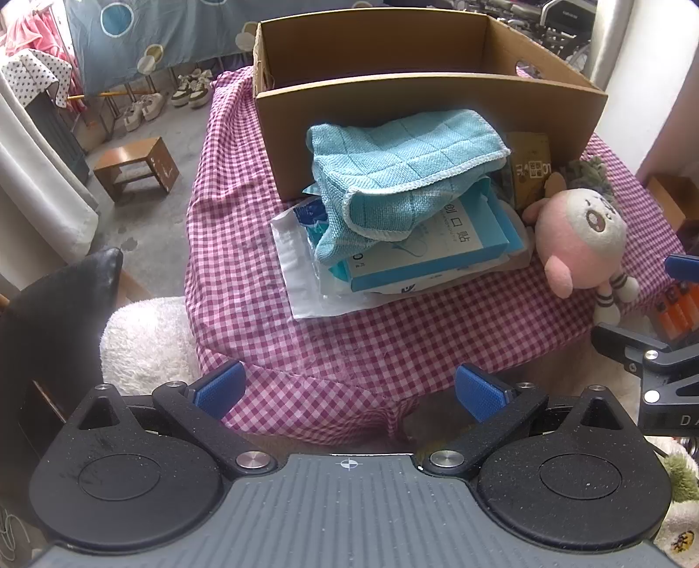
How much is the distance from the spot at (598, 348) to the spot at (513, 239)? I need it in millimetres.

Just about 105mm.

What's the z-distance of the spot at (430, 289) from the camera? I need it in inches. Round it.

Looks like 10in.

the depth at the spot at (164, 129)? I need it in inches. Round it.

Approximately 50in.

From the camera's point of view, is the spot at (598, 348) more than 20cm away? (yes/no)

no

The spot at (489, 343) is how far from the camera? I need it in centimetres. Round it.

I'd say 23cm.

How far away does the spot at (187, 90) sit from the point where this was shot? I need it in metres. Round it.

1.33m from the camera.

